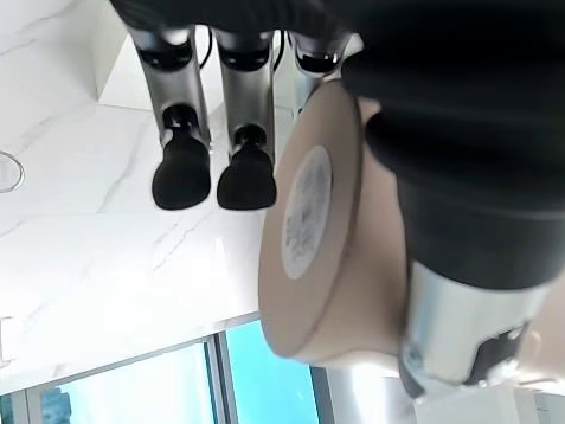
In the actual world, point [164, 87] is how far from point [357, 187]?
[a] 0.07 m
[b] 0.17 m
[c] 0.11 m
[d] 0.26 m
a

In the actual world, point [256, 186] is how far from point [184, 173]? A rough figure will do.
0.02 m.

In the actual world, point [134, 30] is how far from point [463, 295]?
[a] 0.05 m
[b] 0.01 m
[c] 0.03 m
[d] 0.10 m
d

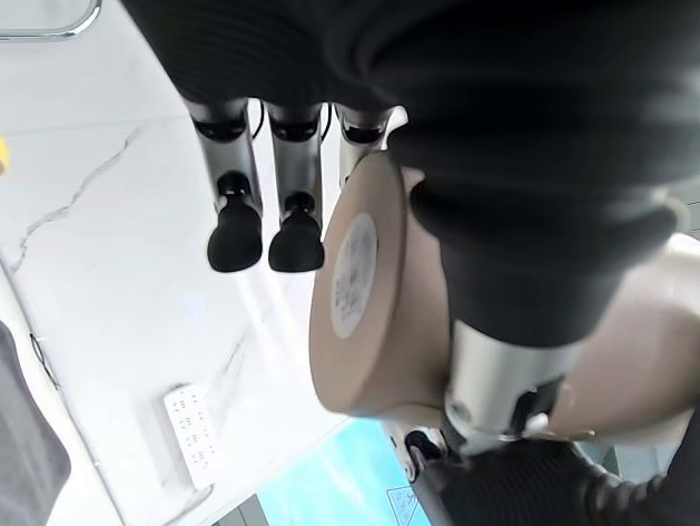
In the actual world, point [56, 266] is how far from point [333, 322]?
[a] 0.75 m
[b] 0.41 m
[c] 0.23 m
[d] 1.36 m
a

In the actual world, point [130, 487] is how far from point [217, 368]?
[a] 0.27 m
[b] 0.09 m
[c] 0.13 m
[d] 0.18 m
a

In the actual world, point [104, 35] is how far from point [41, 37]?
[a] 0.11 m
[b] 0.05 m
a

